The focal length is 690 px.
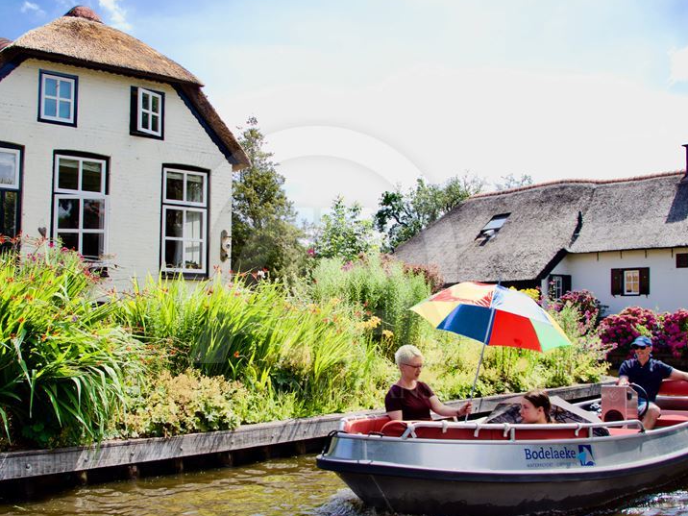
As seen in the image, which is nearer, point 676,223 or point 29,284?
point 29,284

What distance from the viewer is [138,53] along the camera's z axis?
18.6 metres

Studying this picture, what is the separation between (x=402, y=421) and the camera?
677 centimetres

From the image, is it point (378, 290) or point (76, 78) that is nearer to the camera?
point (378, 290)

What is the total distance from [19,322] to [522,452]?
5.36m

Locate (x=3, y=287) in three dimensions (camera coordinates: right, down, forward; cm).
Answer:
(-369, 32, 730)

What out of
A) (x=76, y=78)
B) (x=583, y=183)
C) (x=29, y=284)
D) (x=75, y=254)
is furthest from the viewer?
(x=583, y=183)

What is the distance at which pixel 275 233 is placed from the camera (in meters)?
36.6

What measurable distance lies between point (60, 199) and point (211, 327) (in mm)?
9276

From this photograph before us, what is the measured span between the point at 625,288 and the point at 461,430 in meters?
26.4

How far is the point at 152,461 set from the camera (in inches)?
319

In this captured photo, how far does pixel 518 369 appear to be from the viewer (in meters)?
13.6

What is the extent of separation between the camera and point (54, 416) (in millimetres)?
7399

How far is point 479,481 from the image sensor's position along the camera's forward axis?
6.34 m

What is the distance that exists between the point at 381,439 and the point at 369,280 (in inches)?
288

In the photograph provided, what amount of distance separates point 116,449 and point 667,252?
27434mm

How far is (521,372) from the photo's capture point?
13648 mm

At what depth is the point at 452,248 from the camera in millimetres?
37068

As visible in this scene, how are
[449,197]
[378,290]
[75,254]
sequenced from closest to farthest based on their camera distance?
[75,254]
[378,290]
[449,197]

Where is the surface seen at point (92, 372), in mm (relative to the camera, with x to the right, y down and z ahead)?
(-2777, 1265, 7471)

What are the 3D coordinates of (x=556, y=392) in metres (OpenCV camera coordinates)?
(4.14, 2.62, 13.51)

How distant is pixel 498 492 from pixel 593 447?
126 centimetres

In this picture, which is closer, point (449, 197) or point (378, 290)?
point (378, 290)
